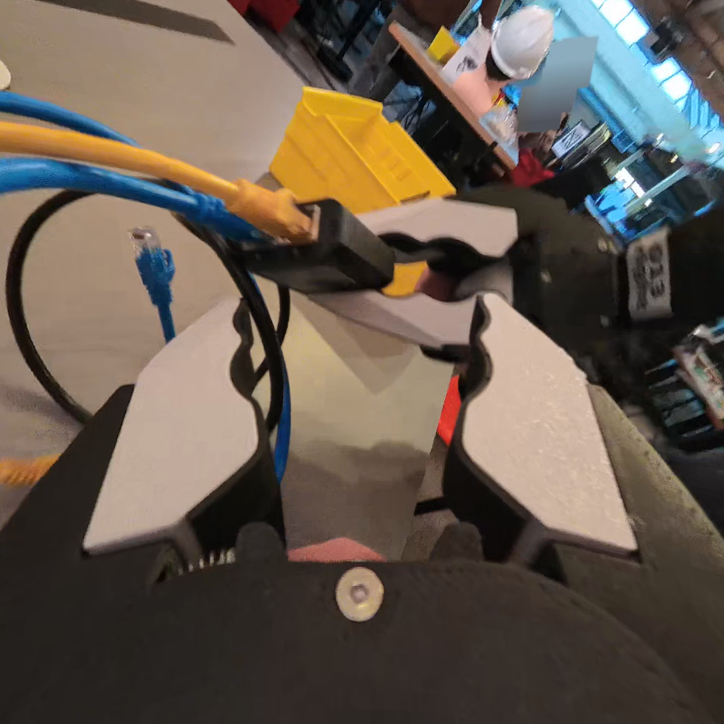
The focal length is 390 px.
I'd like to know the distance between pixel column 284, row 275 and pixel column 119, row 10. Answer in cm. Round it.
Approximately 52 cm.

I'd like to know the distance between pixel column 174, row 191 and pixel column 651, row 461. Answer in cm. Round it.
Approximately 13 cm.

I'd like to know the distance between pixel column 25, row 565 and pixel column 673, row 64. Answer in cm. Round it.
Approximately 721 cm.

Say the depth of pixel column 25, row 565. Answer in cm. Round it.
Approximately 6 cm.

Estimate how far from the lens pixel column 651, row 461 is. Answer in cm. Round it.
Approximately 7 cm.

